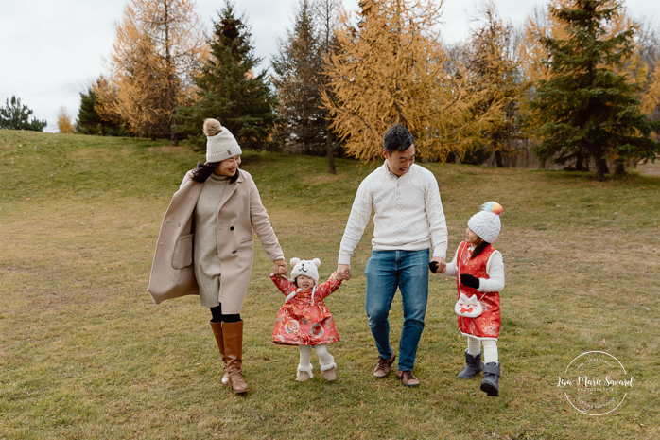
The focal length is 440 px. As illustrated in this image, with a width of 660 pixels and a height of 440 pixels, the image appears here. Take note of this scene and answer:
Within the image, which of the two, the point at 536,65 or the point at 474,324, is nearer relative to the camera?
the point at 474,324

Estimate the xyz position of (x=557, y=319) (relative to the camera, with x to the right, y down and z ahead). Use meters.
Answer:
(2.62, 1.14, 5.06)

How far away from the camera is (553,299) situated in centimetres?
586

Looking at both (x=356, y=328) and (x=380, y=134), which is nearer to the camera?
(x=356, y=328)

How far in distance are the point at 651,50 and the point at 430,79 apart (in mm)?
27538

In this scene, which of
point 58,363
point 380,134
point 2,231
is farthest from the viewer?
point 380,134

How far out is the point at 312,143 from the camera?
2397 centimetres

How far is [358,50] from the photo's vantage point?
13766mm

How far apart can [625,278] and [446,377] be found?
469cm

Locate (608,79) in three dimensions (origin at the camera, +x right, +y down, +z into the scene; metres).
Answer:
(9.20, -4.66, 14.52)

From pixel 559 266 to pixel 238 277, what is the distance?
20.8 ft

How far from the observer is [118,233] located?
1188 centimetres

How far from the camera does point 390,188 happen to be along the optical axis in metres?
3.51

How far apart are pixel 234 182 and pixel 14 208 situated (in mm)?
15967

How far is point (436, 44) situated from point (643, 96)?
10104 millimetres

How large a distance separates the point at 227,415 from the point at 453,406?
165 centimetres

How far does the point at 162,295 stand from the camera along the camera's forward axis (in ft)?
11.5

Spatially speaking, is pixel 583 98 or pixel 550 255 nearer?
pixel 550 255

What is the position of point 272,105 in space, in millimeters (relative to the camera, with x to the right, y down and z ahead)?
(-2833, -5666, 21766)

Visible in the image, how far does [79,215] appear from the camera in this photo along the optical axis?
1495 cm

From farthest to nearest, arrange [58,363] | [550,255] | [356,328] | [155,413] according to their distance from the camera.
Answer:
[550,255] → [356,328] → [58,363] → [155,413]

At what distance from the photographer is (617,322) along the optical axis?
4910 millimetres

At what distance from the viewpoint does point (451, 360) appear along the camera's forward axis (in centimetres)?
409
